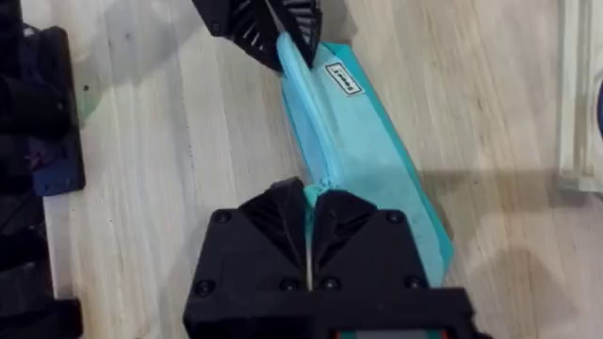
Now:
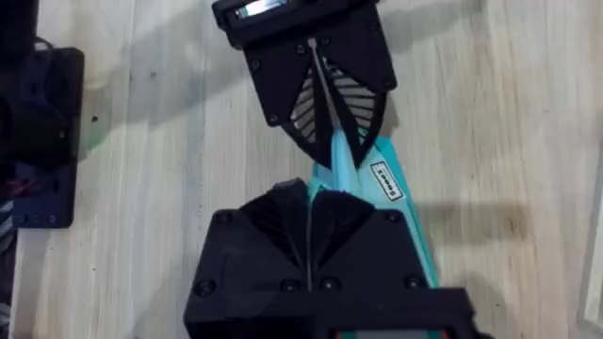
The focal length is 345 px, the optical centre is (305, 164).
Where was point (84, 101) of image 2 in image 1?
[74, 74]
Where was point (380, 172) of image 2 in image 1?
[336, 72]
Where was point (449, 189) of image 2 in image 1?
[414, 82]
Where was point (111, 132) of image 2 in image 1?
[102, 96]
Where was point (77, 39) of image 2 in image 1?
[57, 17]
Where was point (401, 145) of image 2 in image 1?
[361, 48]
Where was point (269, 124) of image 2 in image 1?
[213, 34]
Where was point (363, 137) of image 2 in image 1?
[307, 35]
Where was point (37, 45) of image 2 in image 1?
[25, 31]
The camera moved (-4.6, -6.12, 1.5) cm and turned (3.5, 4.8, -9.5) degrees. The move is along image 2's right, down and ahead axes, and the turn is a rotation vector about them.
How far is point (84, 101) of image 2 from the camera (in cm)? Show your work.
Same point in image 1: (74, 74)
Lens distortion: small
With the camera's turn undone = (74, 74) rotated by (-3.5, -4.8, 9.5) degrees = (52, 51)
Disparity in y = 51 − 101 = -50 px
Pixels from centre = 51 − 164 = -113 px
Depth = (focal length × move down − pixels from centre × move ahead) ÷ disparity = (345 × (-6.12) − (-113) × 1.5) ÷ (-50) = (-2111.4 − (-169.5)) ÷ (-50) = -1941.9 ÷ (-50) = 38.8 cm
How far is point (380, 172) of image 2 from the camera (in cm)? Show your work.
Same point in image 1: (336, 72)
Lens distortion: small
With the camera's turn undone = (336, 72) rotated by (-3.5, -4.8, 9.5) degrees = (320, 98)
Disparity in y = 98 − 172 = -74 px
Pixels from centre = 98 − 164 = -66 px
Depth = (focal length × move down − pixels from centre × move ahead) ÷ disparity = (345 × (-6.12) − (-66) × 1.5) ÷ (-74) = (-2111.4 − (-99)) ÷ (-74) = -2012.4 ÷ (-74) = 27.2 cm
